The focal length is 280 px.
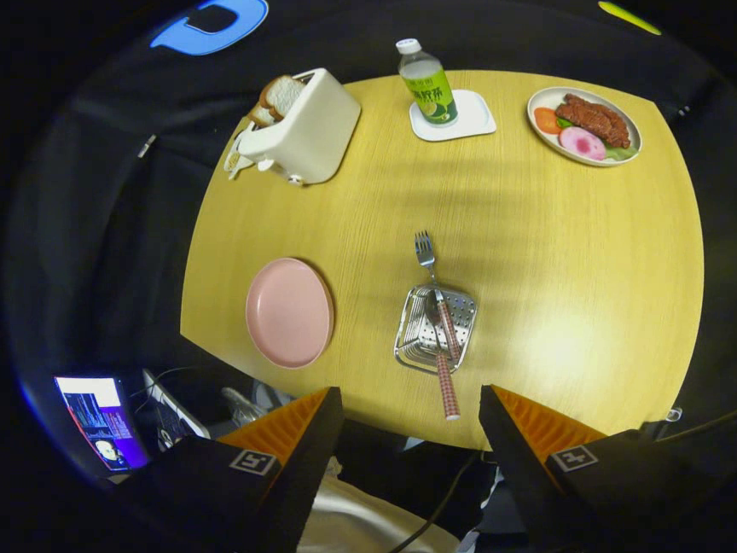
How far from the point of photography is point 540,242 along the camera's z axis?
0.32 m

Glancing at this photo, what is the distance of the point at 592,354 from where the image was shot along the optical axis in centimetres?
26.4

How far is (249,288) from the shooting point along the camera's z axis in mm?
556

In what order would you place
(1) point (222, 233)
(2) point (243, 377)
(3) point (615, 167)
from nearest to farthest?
1. (3) point (615, 167)
2. (1) point (222, 233)
3. (2) point (243, 377)

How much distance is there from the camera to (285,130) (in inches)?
13.96

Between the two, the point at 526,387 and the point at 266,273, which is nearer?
the point at 526,387

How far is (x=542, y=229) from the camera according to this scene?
1.060 feet

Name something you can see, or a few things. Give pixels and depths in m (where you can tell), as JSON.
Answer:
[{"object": "wooden table", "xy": [560, 250], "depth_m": 0.308}, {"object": "patterned handle", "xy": [447, 384], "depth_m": 0.234}, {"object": "wire cutlery holder", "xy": [431, 336]}, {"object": "fork", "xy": [425, 253], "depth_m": 0.380}, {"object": "green bottle", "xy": [428, 85], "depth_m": 0.305}, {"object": "pink plate", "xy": [289, 313], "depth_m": 0.488}]

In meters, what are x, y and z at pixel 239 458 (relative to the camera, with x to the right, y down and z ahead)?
(-0.047, 0.068, 0.066)

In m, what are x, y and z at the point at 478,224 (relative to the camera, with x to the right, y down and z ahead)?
(0.152, -0.086, 0.367)

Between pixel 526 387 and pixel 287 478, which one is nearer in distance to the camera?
pixel 287 478

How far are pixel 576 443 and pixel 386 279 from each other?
0.36m

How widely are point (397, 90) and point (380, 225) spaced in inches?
14.80

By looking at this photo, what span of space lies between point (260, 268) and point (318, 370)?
26.1cm

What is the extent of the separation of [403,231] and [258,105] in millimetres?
362

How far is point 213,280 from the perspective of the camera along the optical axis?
62.2 cm

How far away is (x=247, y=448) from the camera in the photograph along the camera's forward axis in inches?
3.19

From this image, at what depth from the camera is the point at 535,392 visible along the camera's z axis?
293 millimetres
